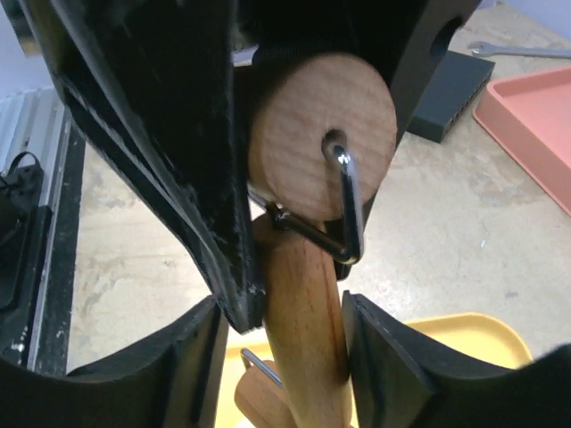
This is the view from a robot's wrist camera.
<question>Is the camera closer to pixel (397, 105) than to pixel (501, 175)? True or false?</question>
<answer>true</answer>
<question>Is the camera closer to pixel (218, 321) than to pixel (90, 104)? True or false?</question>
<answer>false</answer>
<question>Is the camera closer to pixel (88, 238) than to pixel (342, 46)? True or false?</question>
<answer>false</answer>
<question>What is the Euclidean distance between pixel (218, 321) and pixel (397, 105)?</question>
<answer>84 millimetres</answer>
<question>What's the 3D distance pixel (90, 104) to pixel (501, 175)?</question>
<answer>417 millimetres</answer>
